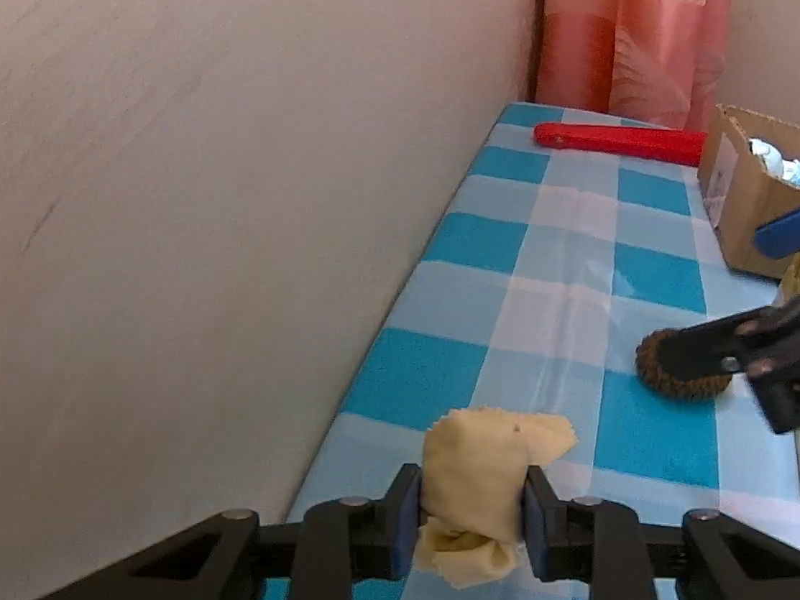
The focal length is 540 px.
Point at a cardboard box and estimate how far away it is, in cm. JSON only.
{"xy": [744, 197], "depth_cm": 28.1}
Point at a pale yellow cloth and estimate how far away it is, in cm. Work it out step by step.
Pixel: (476, 453)
Endpoints: (486, 580), (503, 410)
Size in pixels = √((503 − 486)² + (580 − 410)²) = 171 px
Physical size ≈ 4.5 cm
Distance = focal length × physical size ÷ size in pixels = 540 × 4.5 ÷ 171 = 14.2 cm
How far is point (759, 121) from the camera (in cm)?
34.8
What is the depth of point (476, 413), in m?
0.135
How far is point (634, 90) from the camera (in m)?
0.525
